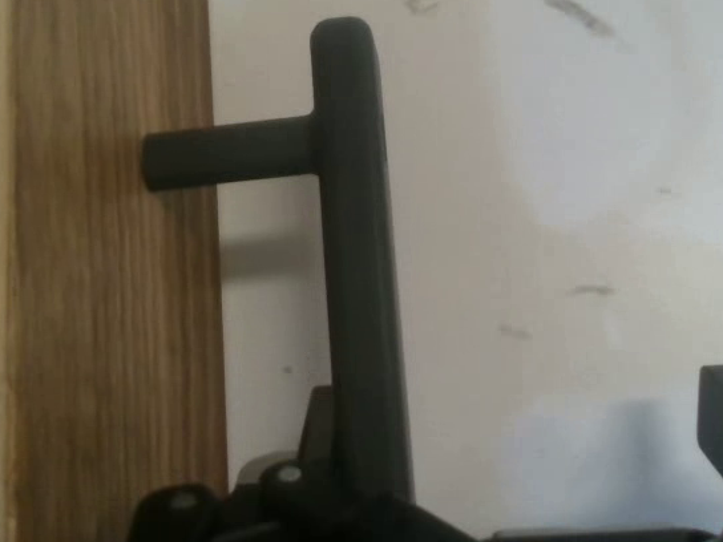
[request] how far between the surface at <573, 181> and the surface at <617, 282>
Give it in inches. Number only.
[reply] 1.3
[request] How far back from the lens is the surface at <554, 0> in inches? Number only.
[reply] 10.2
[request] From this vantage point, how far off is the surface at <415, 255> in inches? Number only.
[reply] 9.8
